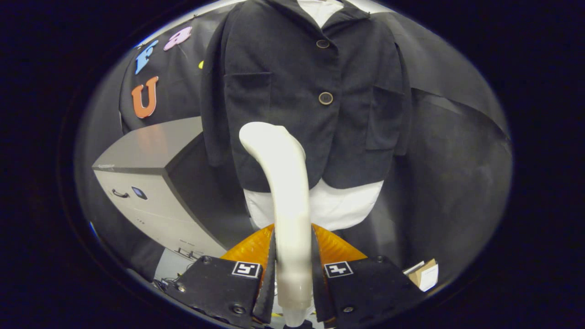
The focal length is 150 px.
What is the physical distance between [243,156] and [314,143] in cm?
12.3

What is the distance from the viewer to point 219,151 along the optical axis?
263 mm

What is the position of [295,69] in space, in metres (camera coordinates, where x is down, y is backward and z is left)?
(-0.170, -0.175, 0.001)

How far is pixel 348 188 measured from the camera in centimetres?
30.8

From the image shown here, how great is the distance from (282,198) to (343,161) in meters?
0.196

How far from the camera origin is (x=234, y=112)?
20.0 cm

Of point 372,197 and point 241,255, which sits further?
point 372,197

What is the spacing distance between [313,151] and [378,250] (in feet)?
2.561

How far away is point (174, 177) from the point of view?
0.555ft

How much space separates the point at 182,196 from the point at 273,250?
20.2 centimetres

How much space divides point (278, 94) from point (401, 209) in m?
0.724

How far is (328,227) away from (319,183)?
0.549 ft

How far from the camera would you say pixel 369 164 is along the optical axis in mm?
284

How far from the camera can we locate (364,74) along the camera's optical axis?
7.35 inches

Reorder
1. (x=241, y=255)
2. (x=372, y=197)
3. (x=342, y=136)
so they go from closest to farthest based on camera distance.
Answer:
(x=241, y=255)
(x=342, y=136)
(x=372, y=197)

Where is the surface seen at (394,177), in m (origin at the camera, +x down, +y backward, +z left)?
(0.060, -0.593, -0.468)

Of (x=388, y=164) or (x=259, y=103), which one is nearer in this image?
(x=259, y=103)

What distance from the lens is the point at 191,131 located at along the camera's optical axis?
25.7 centimetres

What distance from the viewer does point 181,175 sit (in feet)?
0.615

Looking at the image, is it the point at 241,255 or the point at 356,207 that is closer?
the point at 241,255

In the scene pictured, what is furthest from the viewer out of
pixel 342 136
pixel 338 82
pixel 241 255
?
pixel 342 136

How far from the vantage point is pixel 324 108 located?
21.3cm

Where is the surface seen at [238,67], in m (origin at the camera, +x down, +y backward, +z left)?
(-0.174, -0.159, 0.088)
